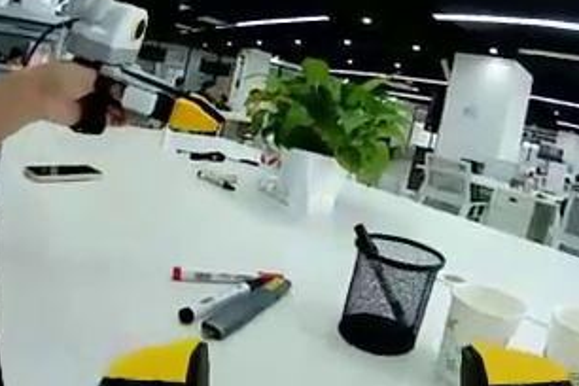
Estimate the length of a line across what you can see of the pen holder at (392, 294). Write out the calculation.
Real size ≈ 7.5 cm
Edges: (349, 284), (426, 306)
Size in pixels = √((426 - 349)² + (306 - 284)²) = 80 px
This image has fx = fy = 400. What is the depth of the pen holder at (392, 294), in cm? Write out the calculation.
Depth = focal length · real size / size in pixels = 400 · 7.5 / 80 = 37.5 cm
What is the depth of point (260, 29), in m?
5.401
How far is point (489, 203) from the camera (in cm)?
311.5
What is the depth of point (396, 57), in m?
5.290
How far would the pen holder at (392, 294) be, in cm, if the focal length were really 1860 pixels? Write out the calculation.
Depth = focal length · real size / size in pixels = 1860 · 7.5 / 80 = 174.4 cm
